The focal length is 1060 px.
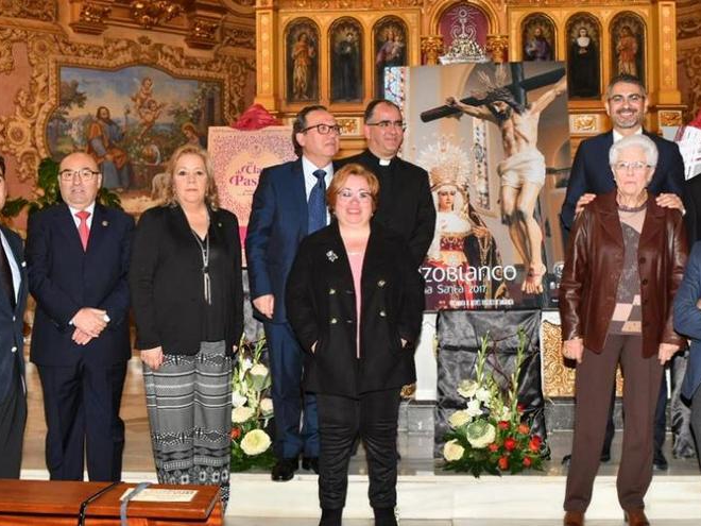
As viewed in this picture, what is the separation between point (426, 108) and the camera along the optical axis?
5867 millimetres

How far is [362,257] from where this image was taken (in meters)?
4.15

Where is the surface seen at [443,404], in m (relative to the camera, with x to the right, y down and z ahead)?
(0.45, 0.68, 5.11)

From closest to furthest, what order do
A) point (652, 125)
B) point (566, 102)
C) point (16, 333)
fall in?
point (16, 333)
point (566, 102)
point (652, 125)

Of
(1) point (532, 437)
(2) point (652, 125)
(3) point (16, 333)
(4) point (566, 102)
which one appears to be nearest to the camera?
(3) point (16, 333)

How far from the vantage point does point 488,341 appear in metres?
5.12

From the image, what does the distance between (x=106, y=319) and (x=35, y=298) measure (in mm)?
301

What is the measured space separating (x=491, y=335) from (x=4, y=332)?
2284 mm

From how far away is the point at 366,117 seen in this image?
193 inches

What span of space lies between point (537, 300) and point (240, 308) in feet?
6.30

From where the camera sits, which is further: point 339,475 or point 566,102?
point 566,102

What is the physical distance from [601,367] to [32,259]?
2.30 m

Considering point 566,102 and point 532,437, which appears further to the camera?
point 566,102

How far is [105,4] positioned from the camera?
11.3 metres

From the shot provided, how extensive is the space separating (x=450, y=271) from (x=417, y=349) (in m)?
0.51

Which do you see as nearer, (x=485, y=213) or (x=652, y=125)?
(x=485, y=213)

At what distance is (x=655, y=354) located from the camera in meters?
4.07

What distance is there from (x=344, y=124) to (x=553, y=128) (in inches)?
189

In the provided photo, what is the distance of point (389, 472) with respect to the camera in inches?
164

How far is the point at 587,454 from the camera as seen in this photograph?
4.17m

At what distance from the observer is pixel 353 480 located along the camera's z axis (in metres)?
4.77

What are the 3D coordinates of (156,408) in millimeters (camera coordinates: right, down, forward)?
(-753, 566, 4162)

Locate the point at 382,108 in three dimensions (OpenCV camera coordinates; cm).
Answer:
(15, -70, 480)
